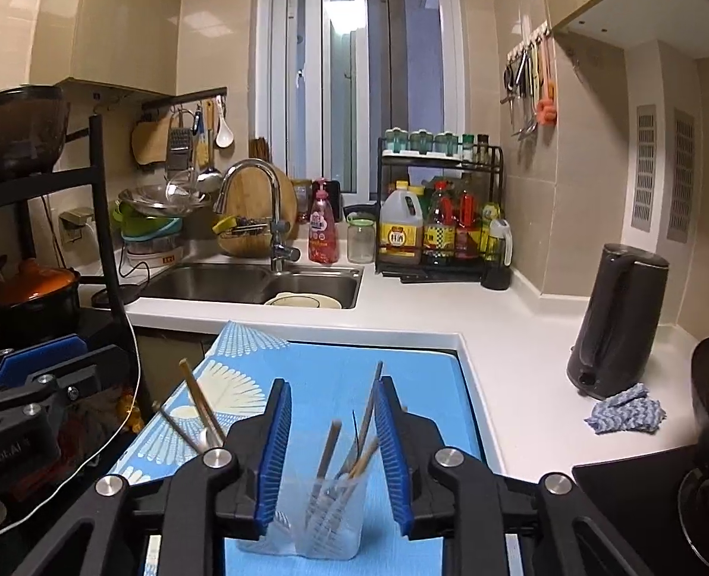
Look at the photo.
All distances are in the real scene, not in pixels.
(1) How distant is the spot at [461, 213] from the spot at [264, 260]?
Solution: 69.1cm or so.
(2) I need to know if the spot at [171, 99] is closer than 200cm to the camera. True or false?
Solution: True
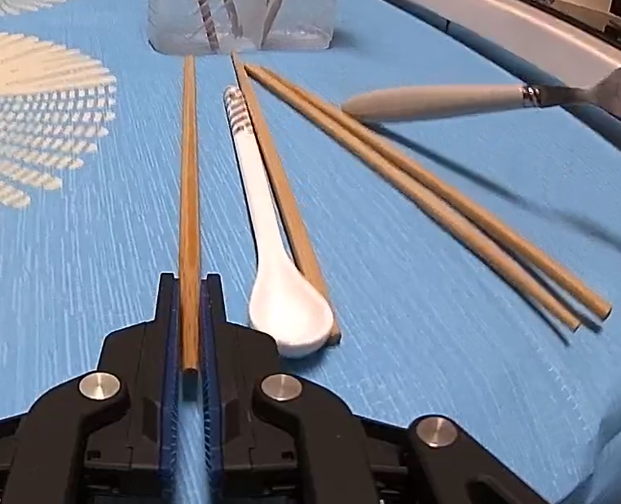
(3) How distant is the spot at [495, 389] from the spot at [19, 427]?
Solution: 12.8cm or so.
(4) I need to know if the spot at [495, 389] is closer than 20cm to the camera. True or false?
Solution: True
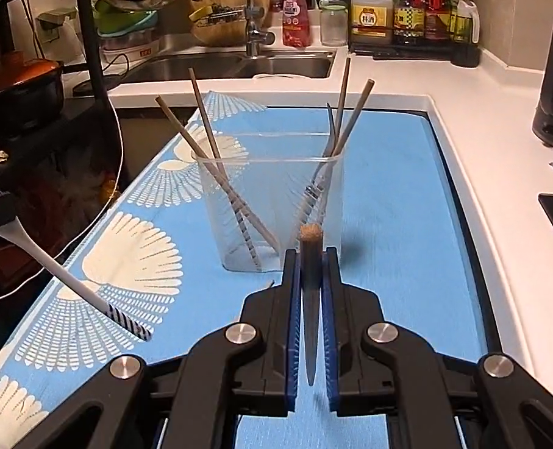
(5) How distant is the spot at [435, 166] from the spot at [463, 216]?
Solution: 13.8cm or so.
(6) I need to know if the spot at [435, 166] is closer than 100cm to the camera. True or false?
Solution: True
